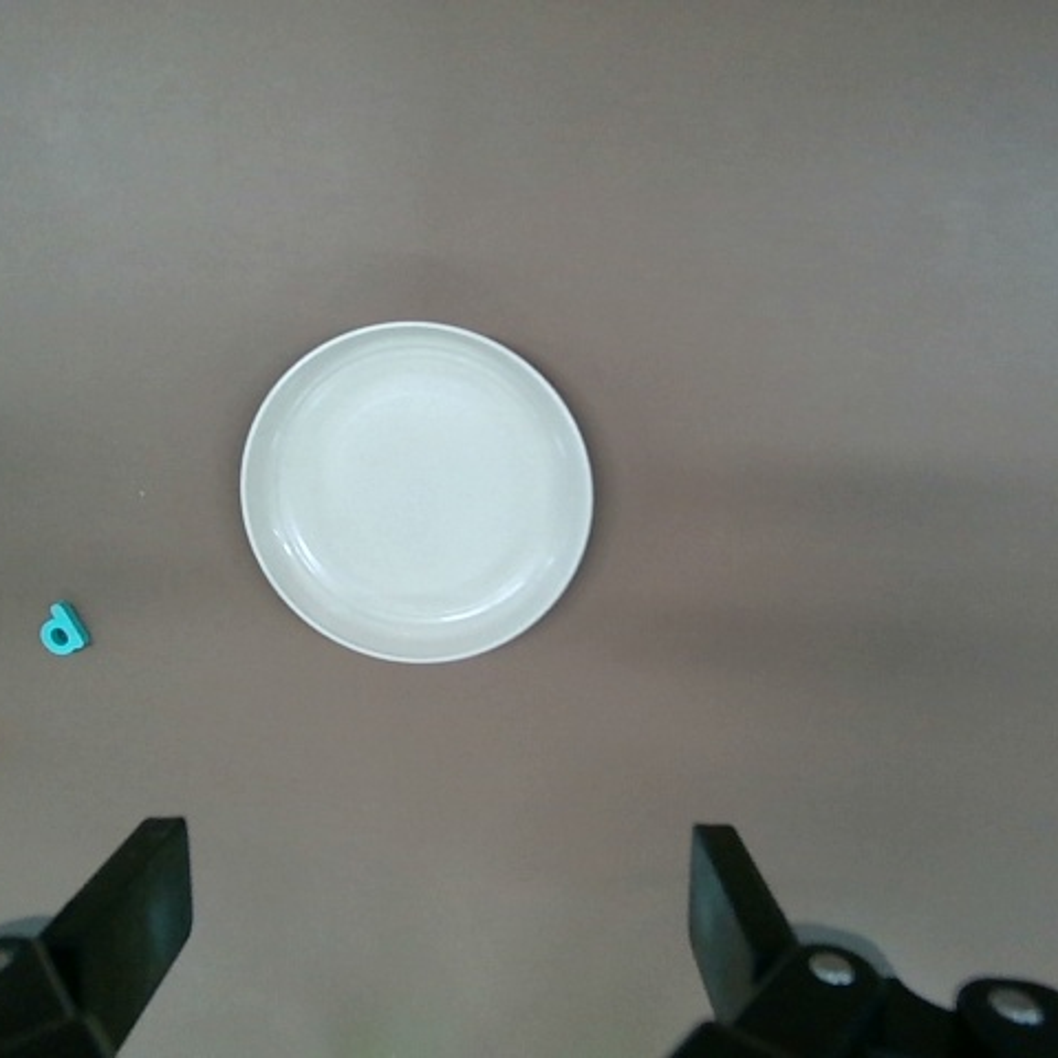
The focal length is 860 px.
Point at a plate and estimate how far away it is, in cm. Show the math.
Location: (417, 479)
Edges: (241, 492), (591, 492)
Size in the image = 591 - 241 = 350 px
Real size: about 19.9 cm
Depth = focal length * real size / size in the image = 860 * 19.9 / 350 = 48.9 cm
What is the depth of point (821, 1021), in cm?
9.5
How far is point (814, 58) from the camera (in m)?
0.44
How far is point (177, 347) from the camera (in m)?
0.49
